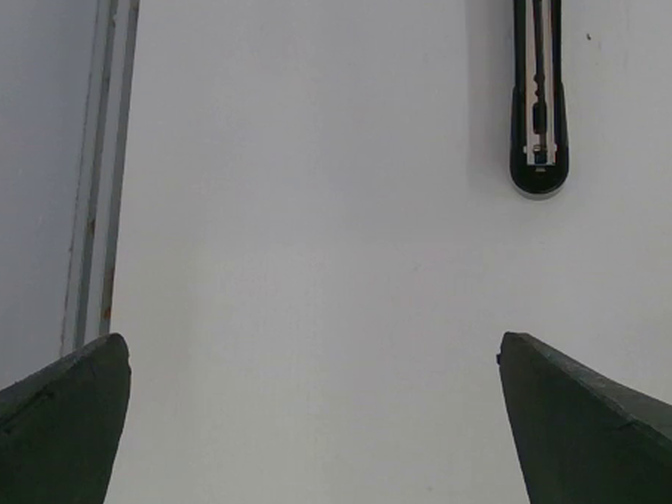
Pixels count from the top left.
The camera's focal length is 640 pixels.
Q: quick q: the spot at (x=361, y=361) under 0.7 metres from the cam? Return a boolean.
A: True
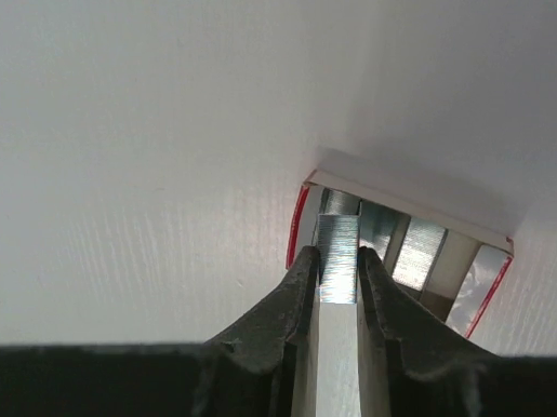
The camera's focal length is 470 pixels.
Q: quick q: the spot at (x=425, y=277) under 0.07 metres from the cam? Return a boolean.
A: False
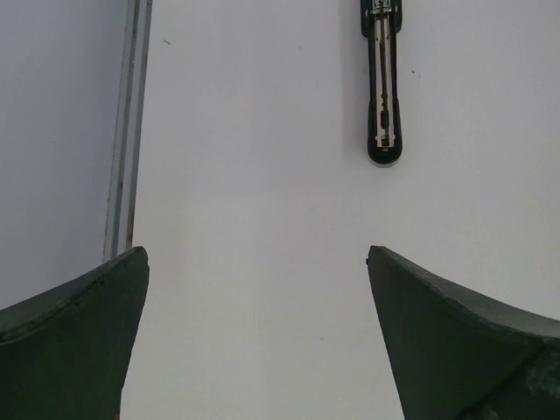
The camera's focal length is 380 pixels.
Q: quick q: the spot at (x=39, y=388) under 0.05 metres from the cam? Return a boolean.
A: False
